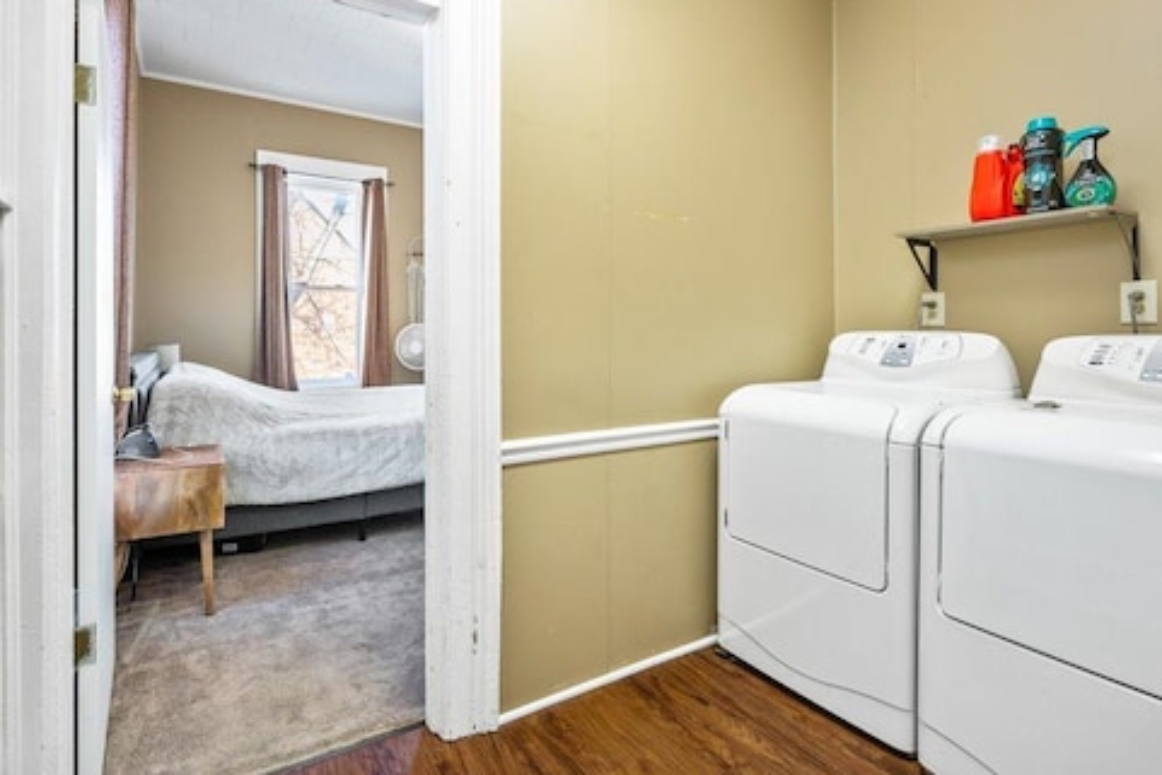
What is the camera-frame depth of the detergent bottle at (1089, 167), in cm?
173.9
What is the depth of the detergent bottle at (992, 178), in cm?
192.3
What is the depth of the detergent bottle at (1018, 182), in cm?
190.1
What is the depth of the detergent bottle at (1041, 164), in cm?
179.7
